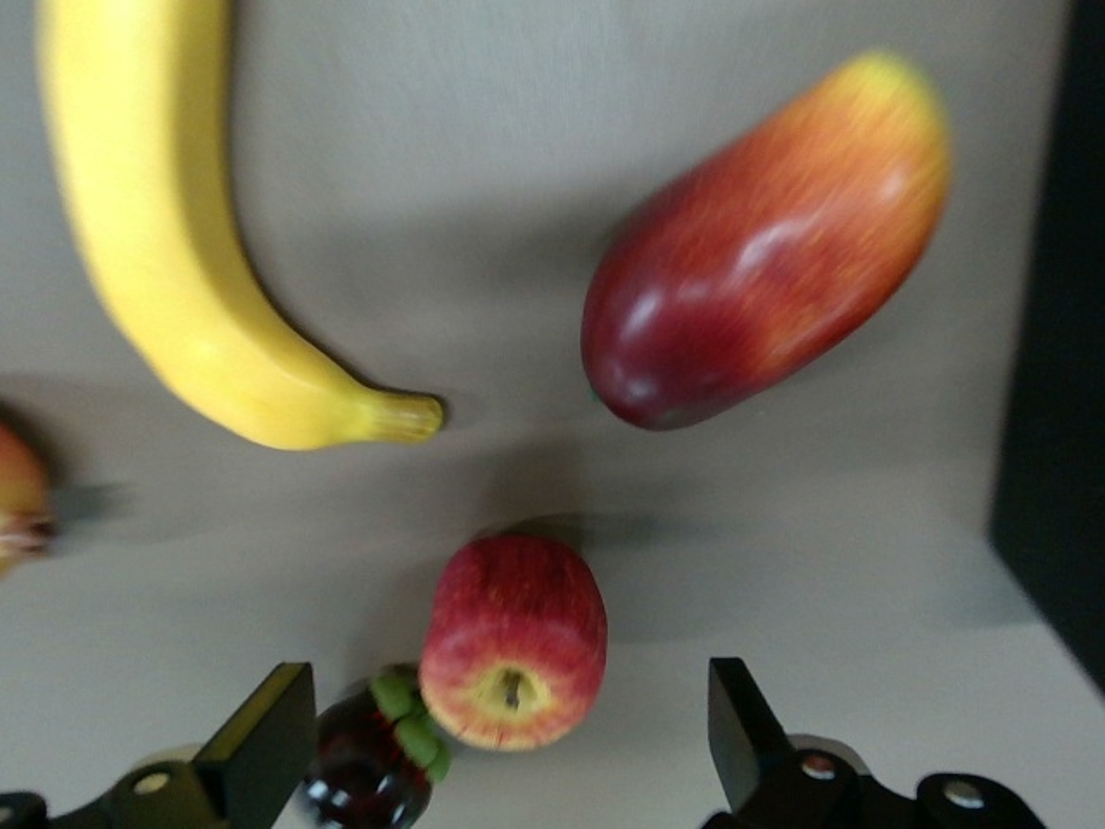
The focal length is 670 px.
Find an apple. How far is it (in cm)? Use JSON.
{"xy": [513, 641], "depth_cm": 21.6}
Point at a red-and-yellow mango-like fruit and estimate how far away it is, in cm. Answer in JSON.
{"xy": [769, 242], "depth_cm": 16.4}
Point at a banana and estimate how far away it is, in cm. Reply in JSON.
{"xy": [164, 232], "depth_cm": 18.8}
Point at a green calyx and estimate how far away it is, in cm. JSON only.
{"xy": [416, 740], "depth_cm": 27.9}
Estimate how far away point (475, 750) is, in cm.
32.6
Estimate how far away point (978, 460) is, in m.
0.253
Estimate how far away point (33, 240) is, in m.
0.221
